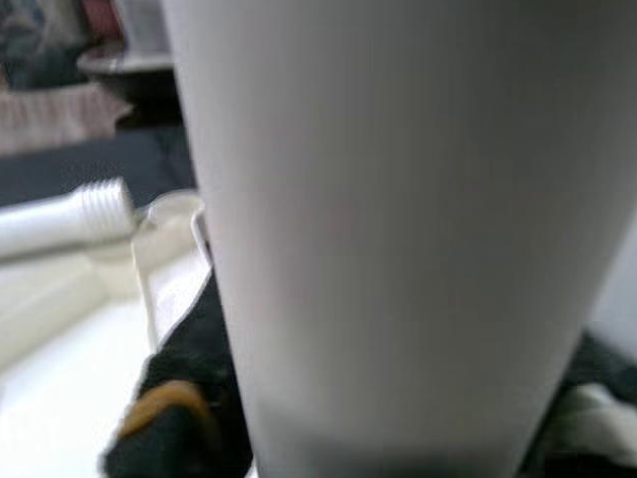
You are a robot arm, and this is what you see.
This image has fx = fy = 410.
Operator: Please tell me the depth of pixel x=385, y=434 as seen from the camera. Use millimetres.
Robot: 62 millimetres
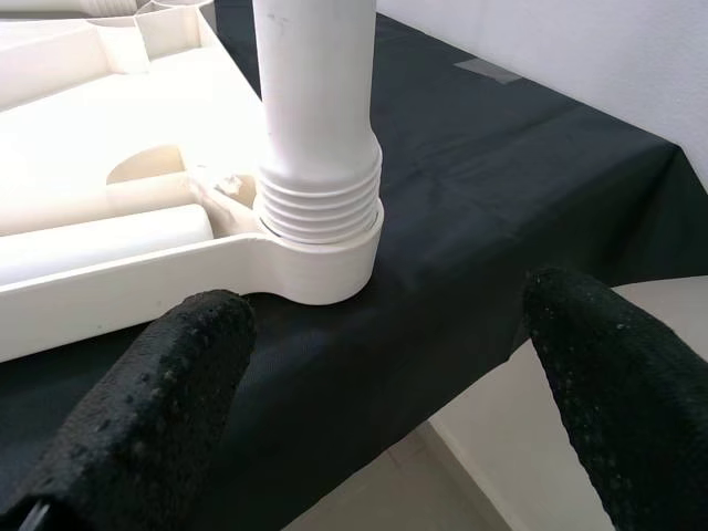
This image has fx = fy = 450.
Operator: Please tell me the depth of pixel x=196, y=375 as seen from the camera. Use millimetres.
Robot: 73 millimetres
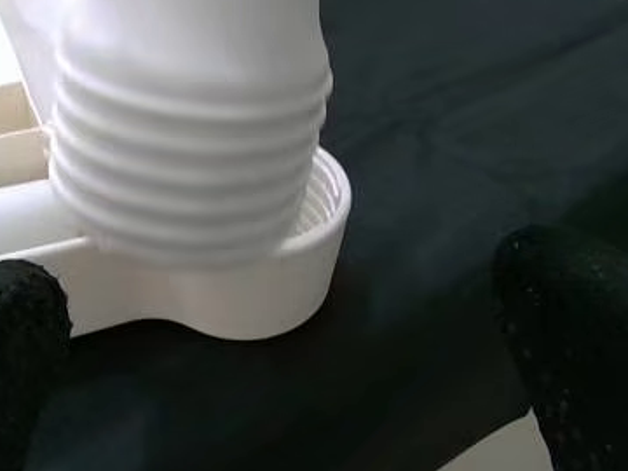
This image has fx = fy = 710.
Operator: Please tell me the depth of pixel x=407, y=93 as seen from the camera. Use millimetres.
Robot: 314 millimetres
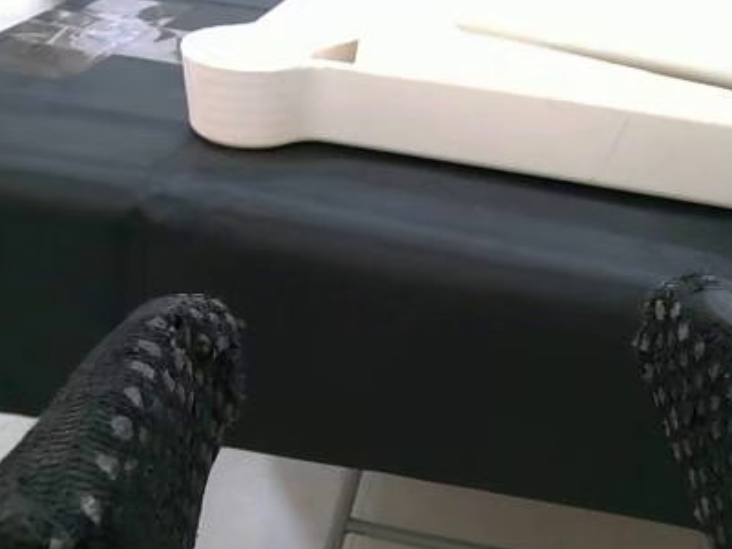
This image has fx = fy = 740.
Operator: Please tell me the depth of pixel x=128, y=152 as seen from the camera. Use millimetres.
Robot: 279 millimetres
